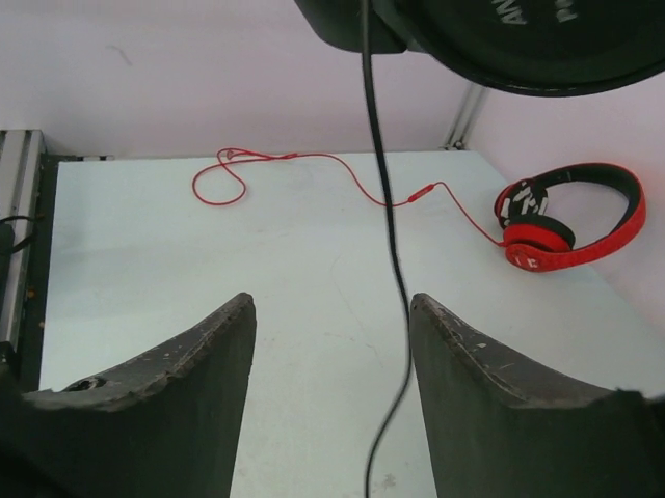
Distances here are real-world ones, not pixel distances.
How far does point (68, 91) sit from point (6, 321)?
35.5cm

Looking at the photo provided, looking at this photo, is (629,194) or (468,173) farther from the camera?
(468,173)

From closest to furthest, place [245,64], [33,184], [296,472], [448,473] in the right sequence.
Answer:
[448,473]
[296,472]
[33,184]
[245,64]

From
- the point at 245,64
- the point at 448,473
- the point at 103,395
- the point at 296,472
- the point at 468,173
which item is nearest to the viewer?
the point at 103,395

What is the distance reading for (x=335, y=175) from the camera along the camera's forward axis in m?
0.702

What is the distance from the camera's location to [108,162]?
61.6cm

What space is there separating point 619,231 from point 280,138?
53.1cm

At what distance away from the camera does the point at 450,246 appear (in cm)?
63.0

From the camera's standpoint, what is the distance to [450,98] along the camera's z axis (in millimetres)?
845

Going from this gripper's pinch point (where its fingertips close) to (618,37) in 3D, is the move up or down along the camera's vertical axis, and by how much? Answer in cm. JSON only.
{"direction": "up", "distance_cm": 6.0}

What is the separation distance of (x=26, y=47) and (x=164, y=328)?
0.418 meters

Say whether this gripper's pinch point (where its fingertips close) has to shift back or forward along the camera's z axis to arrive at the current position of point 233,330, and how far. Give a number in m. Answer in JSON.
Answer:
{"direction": "back", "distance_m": 0.032}

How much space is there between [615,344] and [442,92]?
51.8 cm

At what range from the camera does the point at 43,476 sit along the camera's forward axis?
4.8cm

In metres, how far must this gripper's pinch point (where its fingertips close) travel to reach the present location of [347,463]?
0.288

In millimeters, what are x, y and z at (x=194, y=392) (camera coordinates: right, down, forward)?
(-27, 28, 87)

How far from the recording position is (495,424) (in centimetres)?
7.1

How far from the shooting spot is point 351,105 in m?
0.783

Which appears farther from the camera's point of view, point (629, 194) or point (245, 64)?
point (245, 64)

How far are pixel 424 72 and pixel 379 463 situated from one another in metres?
0.649

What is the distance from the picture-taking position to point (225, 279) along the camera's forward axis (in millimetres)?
507

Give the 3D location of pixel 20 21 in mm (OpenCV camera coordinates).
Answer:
(-382, -279, 541)

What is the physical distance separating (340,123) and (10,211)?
0.515 m

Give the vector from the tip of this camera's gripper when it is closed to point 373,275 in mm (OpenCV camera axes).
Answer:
(51, 15, 407)

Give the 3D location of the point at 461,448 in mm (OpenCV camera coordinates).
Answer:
(26, 40, 90)

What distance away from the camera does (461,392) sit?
0.291 ft

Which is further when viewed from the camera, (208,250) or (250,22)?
(250,22)
